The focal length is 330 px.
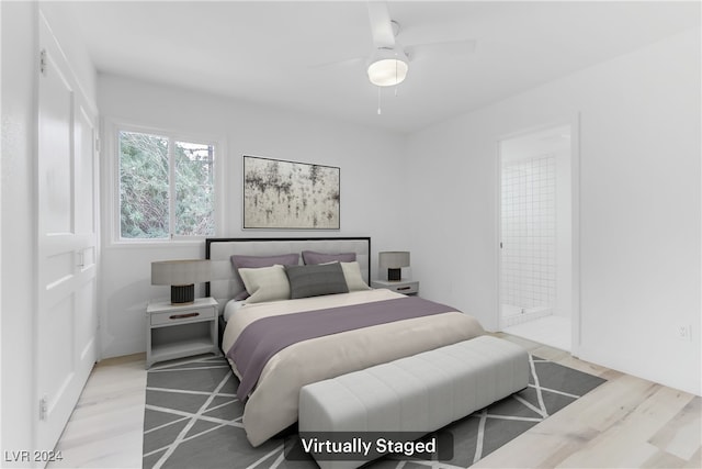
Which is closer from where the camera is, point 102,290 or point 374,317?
point 374,317

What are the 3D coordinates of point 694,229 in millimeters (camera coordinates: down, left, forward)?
(-40, -2514, 2404)

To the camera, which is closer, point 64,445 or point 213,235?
point 64,445

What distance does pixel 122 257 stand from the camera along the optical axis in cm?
315

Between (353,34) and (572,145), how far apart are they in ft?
7.56

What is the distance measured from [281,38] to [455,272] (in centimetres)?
327

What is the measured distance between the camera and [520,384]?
233 cm

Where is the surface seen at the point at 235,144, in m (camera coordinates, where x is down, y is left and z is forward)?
(-1.02, 1.31, 3.72)

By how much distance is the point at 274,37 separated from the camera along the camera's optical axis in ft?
8.18

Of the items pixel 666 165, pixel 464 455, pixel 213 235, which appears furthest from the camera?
pixel 213 235

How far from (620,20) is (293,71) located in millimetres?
2515

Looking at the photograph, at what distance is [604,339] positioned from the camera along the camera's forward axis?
9.52 feet

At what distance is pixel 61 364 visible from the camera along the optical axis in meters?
1.98

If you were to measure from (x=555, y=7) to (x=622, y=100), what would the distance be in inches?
47.1

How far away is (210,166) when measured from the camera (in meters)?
3.63

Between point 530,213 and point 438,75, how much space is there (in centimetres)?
308

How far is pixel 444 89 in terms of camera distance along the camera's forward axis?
134 inches

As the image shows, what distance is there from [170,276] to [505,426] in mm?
2807

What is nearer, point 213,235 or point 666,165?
point 666,165

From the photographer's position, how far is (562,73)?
3.07 m

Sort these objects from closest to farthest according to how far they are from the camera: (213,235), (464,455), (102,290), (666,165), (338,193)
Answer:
(464,455), (666,165), (102,290), (213,235), (338,193)

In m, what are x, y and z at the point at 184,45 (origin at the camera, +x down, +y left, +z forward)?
(-1.49, 1.31, 2.60)

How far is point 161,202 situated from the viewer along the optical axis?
338cm
